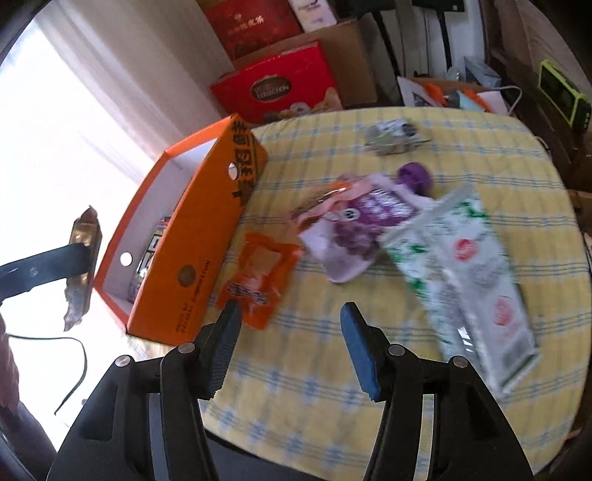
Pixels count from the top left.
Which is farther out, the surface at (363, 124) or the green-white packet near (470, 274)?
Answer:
The surface at (363, 124).
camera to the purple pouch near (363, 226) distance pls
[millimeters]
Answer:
About 159 mm.
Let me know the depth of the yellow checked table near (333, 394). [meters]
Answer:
About 0.128 m.
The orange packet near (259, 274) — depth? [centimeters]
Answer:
About 18.9 cm.
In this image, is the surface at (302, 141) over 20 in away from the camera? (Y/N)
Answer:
N.
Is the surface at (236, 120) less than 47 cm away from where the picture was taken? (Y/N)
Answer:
Y.
